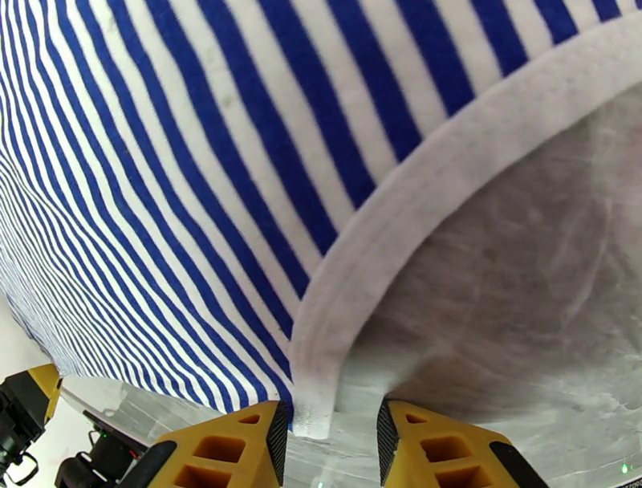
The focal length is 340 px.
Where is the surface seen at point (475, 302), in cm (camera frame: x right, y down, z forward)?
(2.8, 1.1, 6.0)

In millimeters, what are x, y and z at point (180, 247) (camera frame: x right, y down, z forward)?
(-35, 0, 74)

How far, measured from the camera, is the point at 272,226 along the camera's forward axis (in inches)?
2.46

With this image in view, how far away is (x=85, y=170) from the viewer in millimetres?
70

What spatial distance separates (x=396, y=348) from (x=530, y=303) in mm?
31

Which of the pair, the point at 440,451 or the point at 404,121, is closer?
the point at 404,121

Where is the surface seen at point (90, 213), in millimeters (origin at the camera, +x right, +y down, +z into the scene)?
(-70, -10, 79)

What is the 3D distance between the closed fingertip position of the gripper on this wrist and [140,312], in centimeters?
7.2

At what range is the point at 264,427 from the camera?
71mm

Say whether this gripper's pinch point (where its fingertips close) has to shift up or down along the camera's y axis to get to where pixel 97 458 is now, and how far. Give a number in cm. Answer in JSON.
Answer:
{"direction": "down", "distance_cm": 24.9}

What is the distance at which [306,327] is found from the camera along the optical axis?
72 millimetres

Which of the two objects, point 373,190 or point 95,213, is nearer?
point 373,190

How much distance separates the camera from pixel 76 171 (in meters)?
0.071

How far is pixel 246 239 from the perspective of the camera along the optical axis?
2.61 inches

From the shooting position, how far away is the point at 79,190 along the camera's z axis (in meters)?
0.075

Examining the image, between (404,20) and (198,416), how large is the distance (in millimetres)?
177

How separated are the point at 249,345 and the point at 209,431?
27 millimetres

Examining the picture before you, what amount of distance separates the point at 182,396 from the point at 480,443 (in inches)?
4.74

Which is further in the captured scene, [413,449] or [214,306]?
[214,306]

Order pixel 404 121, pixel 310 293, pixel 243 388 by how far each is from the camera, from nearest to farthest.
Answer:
pixel 404 121 < pixel 310 293 < pixel 243 388

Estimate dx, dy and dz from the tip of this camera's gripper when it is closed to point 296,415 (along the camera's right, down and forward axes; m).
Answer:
(-0.013, 0.003, 0.004)

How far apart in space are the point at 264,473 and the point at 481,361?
55mm

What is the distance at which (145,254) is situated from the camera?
8.0cm

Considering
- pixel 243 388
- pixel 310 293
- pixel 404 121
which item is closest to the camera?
pixel 404 121

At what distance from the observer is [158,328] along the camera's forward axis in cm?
10.2

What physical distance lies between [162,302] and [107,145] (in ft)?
0.160

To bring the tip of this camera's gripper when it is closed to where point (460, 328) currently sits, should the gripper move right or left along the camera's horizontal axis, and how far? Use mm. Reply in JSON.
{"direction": "right", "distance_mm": 24}
